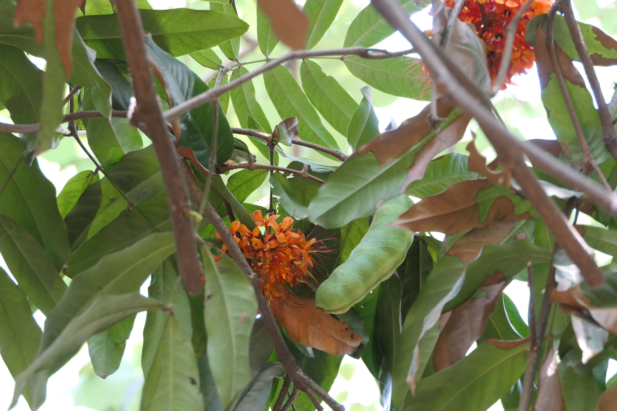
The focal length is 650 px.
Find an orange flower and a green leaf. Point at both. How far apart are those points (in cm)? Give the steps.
Orange flower: pixel (274, 251), depth: about 76.4 cm
Green leaf: pixel (163, 30), depth: about 78.0 cm
Gap across the image: about 29.6 cm
Depth gap = 78.0 - 76.4 = 1.6 cm
Straight-line distance = sqrt(gap across the image^2 + depth gap^2) = sqrt(29.6^2 + 1.6^2) = 29.6 cm
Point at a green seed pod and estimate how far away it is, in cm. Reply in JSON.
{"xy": [368, 260], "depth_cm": 69.7}
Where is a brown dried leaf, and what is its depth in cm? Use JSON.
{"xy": [456, 211], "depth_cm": 62.0}
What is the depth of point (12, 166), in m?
0.74
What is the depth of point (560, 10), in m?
0.65
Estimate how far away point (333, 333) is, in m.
0.72
